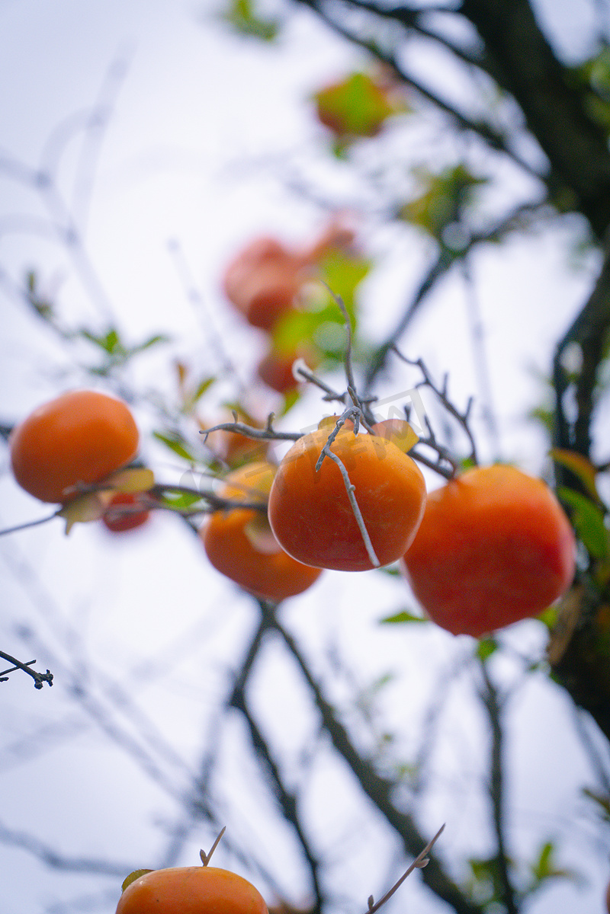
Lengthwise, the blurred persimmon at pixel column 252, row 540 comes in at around six centimetres.
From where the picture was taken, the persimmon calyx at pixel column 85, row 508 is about thirty-five centimetres away.
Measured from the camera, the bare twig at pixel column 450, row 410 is thirty-two centimetres away.
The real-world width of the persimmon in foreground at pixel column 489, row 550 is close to seven centimetres.
